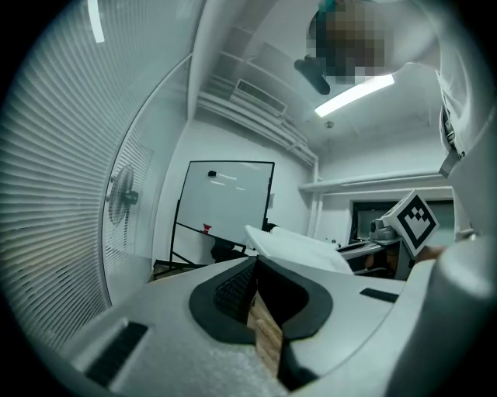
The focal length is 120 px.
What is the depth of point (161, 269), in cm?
132.2
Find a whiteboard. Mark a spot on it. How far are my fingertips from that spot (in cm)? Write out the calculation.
Where the fingertips would meet: pixel (260, 250), depth ≈ 11.0 cm
Whiteboard: pixel (230, 200), depth ≈ 120.1 cm
Forward = object depth − fingertip depth = 120.1 − 11.0 = 109.1 cm
Right of the fingertips ≈ -24.0 cm
Down from the fingertips ≈ -2.0 cm
Total distance = √(forward² + right² + down²) = √(109.1² + (-24.0)² + (-2.0)²) = 111.7 cm
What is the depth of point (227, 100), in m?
1.61
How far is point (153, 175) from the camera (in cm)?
96.5
